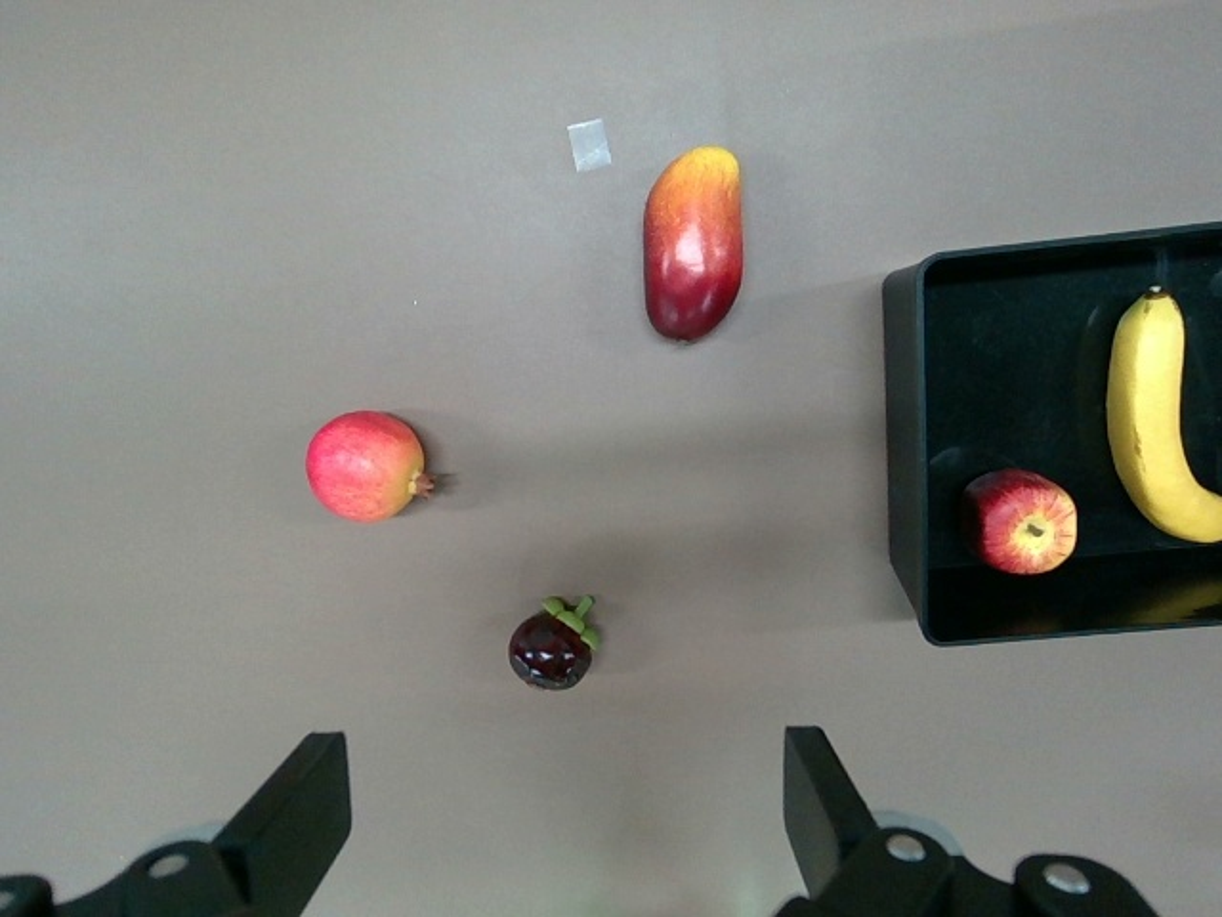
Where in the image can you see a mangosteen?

<554, 648>

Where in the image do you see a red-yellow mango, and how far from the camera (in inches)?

<692, 241>, 18 inches

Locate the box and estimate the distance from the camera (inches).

<913, 480>, 18 inches

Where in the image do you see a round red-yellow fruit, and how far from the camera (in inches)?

<365, 465>, 19 inches

